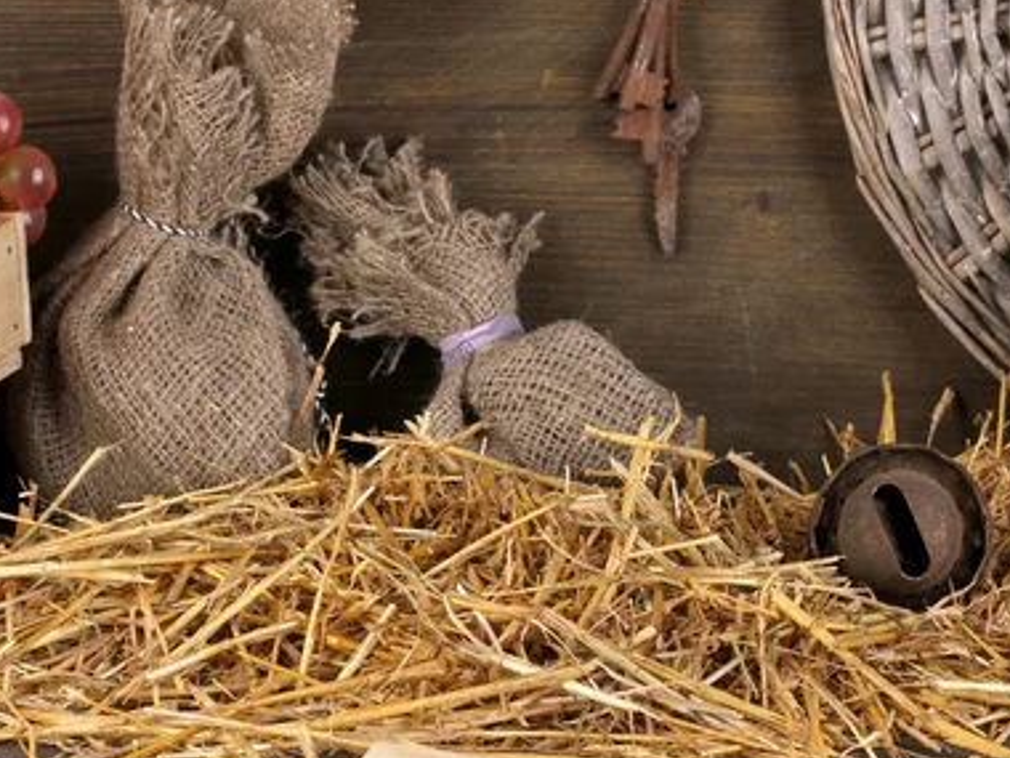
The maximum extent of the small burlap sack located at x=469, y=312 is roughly 14 centimetres.
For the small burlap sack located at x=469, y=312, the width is 7 centimetres.
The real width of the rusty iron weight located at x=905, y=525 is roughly 5 centimetres.
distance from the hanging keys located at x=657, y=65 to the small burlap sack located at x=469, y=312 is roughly 11 centimetres
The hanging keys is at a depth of 103 centimetres.
